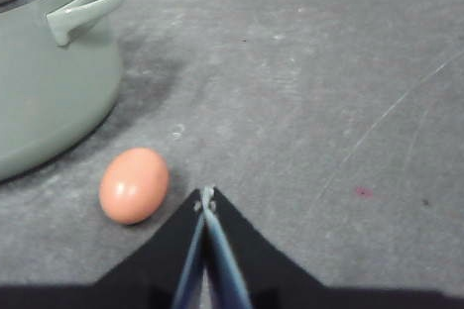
1. Can you confirm whether the egg is narrower than 70mm?
a) Yes b) No
a) Yes
2. Tell me: right or left, which way does the egg have to move to be centred across the width of the photo?
a) left b) right
b) right
